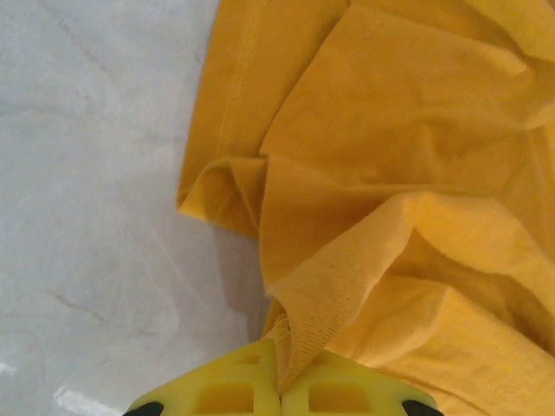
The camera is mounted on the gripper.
farther from lens, the t-shirt at (411, 176) or pixel (314, 172) = the t-shirt at (411, 176)
depth of pixel (218, 296) = 184 mm
pixel (288, 62) camera depth = 190 mm
depth excess of pixel (312, 24) over pixel (46, 410) = 32 mm
pixel (69, 118) depth (from camera) = 161 mm
